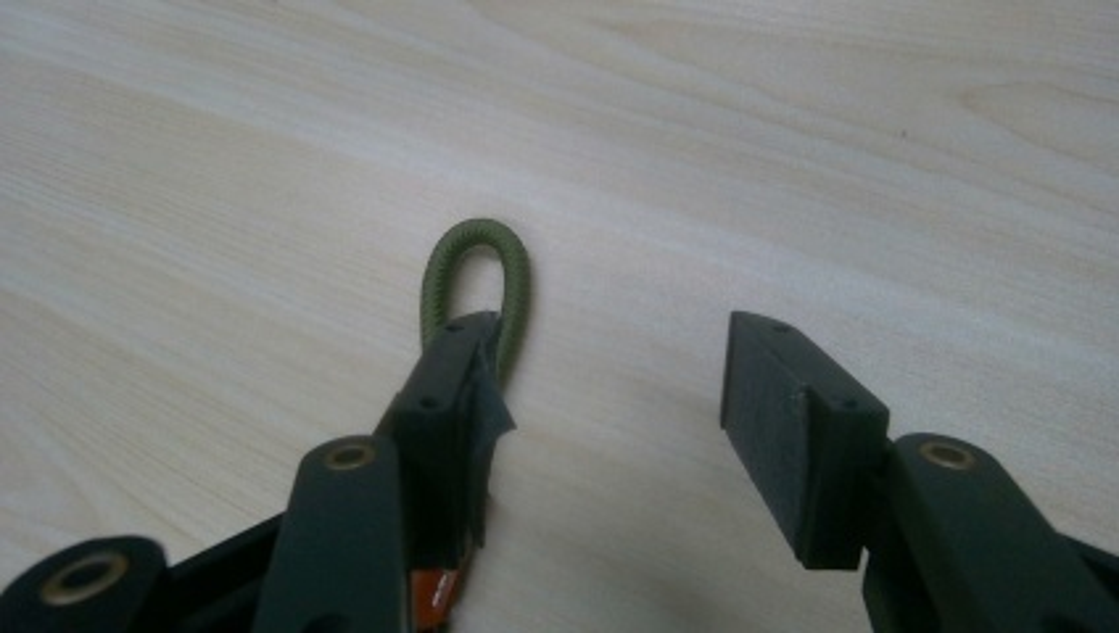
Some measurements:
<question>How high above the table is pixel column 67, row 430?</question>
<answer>0 cm</answer>
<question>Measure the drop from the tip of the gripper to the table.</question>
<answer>3 cm</answer>
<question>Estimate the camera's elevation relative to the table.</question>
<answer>14 cm</answer>
